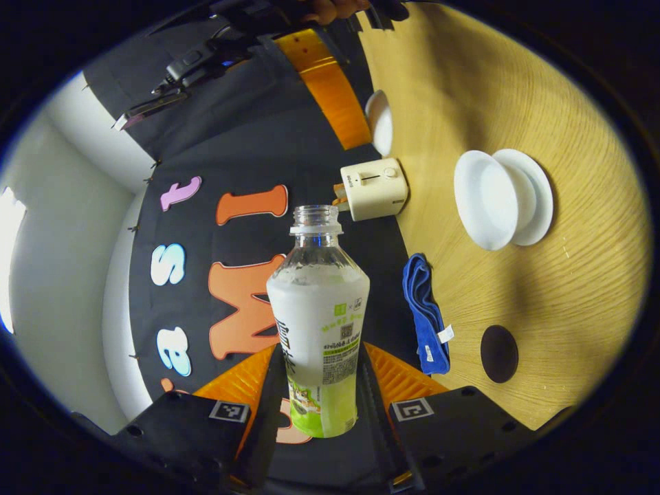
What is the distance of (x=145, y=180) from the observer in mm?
910

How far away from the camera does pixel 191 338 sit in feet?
2.098

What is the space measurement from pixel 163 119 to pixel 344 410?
135.1 centimetres

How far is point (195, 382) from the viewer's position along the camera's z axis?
574 mm

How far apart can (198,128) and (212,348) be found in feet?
3.210

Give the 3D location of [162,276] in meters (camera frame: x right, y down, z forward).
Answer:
(-0.751, 0.143, 0.774)

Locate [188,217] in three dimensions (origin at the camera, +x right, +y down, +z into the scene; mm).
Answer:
(-649, -161, 856)

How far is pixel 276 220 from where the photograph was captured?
772 millimetres

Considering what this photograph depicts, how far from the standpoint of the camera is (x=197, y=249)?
0.776 m

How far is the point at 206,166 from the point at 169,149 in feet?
0.862

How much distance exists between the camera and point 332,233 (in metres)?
0.112

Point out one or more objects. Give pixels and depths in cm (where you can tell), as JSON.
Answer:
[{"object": "dark round coaster", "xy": [500, 353]}, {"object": "folded blue cloth", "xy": [426, 315], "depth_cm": 45.3}, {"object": "uncapped water bottle", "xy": [319, 323]}, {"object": "open white teacup", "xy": [487, 199]}, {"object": "white toaster", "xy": [375, 187], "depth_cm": 51.4}, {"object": "lid", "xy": [381, 122]}]

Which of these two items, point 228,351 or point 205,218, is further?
point 205,218

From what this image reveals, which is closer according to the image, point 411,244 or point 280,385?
point 280,385

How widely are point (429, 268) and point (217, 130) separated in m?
0.931

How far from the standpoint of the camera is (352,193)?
0.527 meters

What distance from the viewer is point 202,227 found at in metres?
0.818

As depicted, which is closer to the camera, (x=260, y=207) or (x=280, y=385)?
(x=280, y=385)
